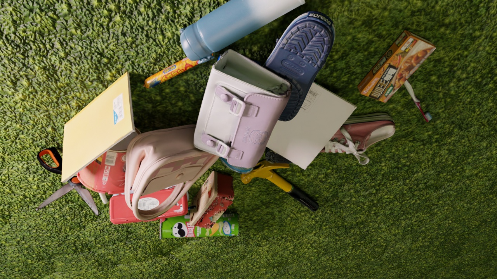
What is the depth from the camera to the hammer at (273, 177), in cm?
102.1
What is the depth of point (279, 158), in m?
0.89
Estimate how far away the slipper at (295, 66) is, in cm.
67.1
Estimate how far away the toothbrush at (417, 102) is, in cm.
83.2
